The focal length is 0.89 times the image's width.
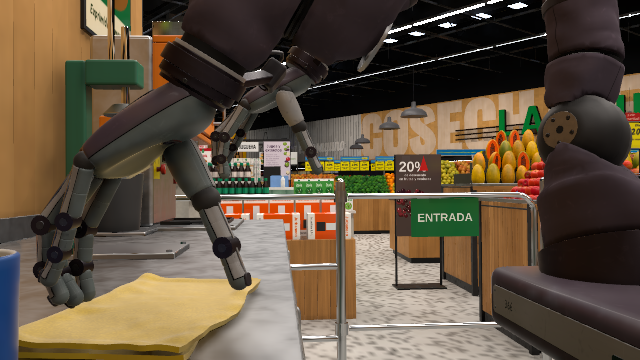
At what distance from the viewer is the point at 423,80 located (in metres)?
27.619

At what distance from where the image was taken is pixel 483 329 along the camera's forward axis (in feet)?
13.480

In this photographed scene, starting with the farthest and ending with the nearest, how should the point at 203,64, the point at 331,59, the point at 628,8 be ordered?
the point at 628,8, the point at 331,59, the point at 203,64

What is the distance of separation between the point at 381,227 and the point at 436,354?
8.927 metres

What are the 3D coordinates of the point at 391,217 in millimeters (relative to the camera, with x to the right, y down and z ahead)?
(1090, 572, 8738)

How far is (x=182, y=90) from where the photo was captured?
40.1 centimetres

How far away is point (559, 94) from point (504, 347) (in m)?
3.241

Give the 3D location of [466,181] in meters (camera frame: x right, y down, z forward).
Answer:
(1.481, 0.015, 5.794)

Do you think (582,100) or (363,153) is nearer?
(582,100)

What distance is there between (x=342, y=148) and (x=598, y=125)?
30.001 m

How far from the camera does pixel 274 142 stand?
9.769 metres

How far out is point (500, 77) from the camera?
80.001 ft

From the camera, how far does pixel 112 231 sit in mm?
1570

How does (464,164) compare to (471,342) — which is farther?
(464,164)

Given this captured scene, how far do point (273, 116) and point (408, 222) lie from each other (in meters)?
31.993

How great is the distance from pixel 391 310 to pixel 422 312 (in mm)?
257

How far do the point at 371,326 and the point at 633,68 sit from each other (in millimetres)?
20970

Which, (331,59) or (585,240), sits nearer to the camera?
(331,59)

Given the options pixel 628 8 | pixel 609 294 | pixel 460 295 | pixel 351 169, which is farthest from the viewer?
pixel 628 8

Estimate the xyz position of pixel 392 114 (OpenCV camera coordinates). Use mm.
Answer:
(3537, -3195, 27951)

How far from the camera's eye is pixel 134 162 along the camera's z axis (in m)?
0.439

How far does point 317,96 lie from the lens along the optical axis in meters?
33.788

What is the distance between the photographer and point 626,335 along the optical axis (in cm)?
47.5
